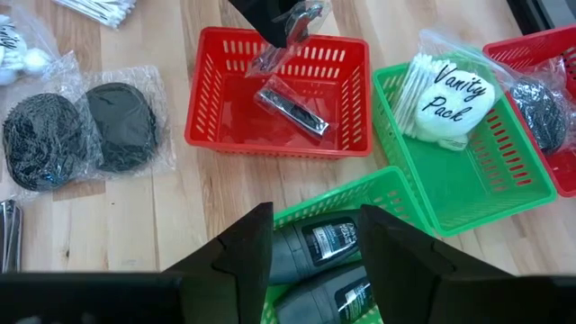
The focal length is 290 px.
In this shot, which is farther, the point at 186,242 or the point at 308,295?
the point at 186,242

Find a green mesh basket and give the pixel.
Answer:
(504, 194)

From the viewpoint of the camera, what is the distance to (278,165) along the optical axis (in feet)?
0.949

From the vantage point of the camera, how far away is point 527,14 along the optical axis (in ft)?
1.147

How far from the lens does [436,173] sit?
0.297 meters

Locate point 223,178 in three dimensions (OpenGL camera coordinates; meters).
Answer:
(-0.063, -0.014, -0.281)

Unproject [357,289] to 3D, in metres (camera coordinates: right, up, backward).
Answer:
(0.054, -0.098, -0.227)

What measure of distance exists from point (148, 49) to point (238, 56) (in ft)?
0.353

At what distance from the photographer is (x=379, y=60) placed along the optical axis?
0.331 metres

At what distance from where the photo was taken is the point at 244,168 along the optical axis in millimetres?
286

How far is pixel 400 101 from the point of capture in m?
0.279

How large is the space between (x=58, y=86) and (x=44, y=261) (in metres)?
0.168

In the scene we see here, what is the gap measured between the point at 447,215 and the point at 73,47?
42.0cm

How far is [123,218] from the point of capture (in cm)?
26.5

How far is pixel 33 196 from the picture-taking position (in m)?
0.264

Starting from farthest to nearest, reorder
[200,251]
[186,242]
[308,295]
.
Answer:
[186,242]
[308,295]
[200,251]

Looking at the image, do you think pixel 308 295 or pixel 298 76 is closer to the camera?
pixel 308 295

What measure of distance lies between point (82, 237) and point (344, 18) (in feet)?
1.162

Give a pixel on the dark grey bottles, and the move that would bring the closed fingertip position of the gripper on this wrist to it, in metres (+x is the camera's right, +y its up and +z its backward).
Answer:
(317, 255), offset (0.012, -0.053, -0.120)
